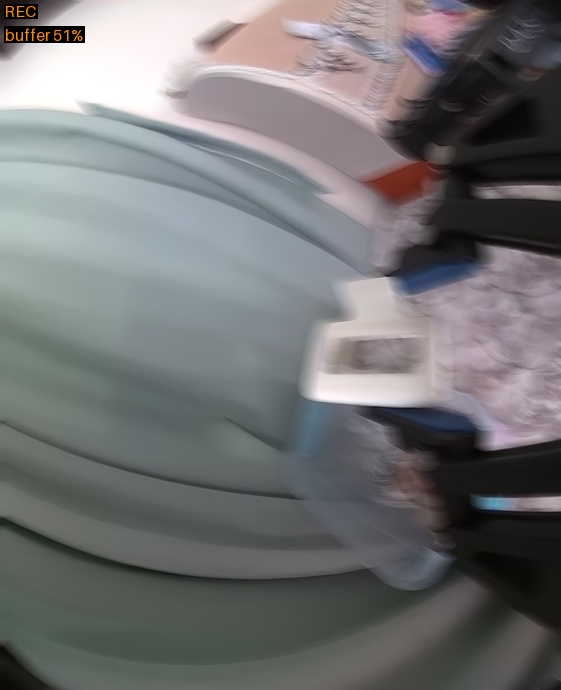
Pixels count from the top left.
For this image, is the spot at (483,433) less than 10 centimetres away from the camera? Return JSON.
{"result": true}
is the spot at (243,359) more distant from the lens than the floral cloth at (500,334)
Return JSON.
{"result": true}
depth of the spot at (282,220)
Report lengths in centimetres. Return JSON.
{"result_cm": 47.7}
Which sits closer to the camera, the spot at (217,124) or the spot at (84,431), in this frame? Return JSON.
{"result": "spot at (84,431)"}
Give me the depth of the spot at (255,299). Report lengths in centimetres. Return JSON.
{"result_cm": 45.0}
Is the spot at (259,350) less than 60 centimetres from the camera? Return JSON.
{"result": true}
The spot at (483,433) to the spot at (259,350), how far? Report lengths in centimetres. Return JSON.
{"result_cm": 39.7}
